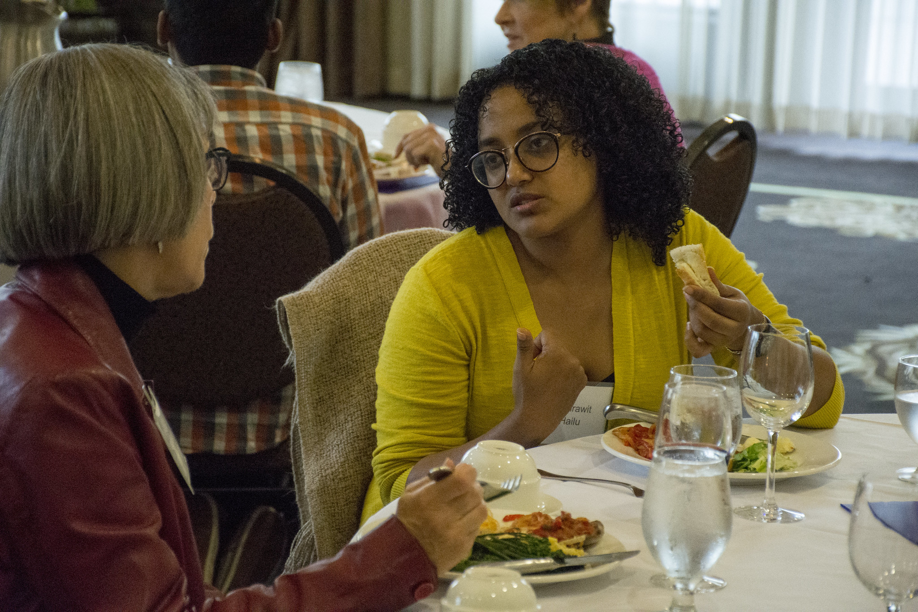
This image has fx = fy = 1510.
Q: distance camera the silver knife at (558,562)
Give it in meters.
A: Somewhere near 1.430 m.
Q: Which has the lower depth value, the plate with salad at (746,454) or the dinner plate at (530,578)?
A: Pretty sure it's the dinner plate.
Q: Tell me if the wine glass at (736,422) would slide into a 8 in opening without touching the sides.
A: Yes.
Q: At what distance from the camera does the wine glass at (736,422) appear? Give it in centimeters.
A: That's 151.8 cm.
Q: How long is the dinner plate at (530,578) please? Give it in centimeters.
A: 25.3 cm or so.
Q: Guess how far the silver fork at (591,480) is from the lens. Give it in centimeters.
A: That's 167.1 cm.
